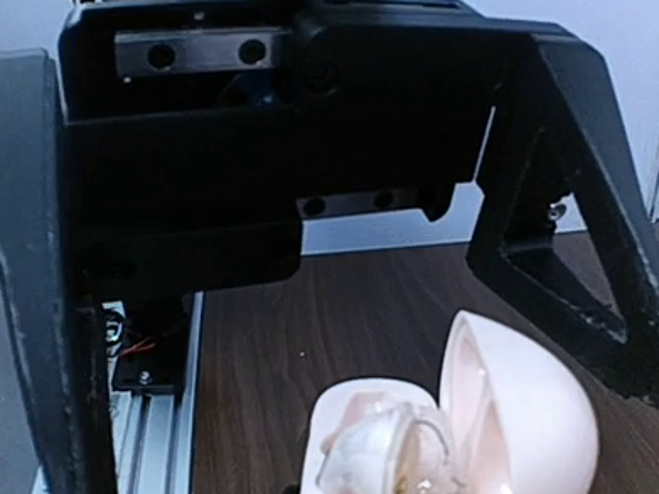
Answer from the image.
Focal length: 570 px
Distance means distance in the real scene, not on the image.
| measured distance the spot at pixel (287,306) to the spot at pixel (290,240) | 50cm |
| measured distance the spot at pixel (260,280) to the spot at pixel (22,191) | 8cm |
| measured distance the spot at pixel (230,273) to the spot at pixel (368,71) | 6cm |
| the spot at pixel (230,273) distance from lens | 14cm |
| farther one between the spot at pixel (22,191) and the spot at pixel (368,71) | the spot at pixel (368,71) |
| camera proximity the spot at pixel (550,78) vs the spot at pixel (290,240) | the spot at pixel (550,78) |
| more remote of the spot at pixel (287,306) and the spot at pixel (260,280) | the spot at pixel (287,306) |
